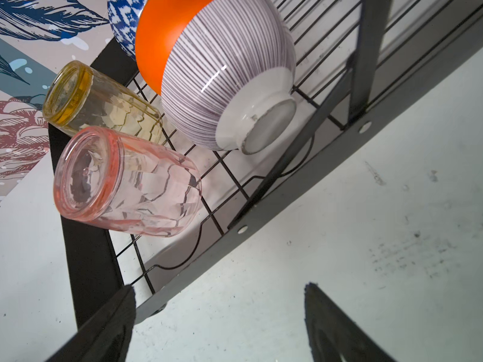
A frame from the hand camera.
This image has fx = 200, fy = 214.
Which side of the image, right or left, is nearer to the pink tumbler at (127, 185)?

left

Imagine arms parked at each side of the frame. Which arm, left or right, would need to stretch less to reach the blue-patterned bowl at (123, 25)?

left

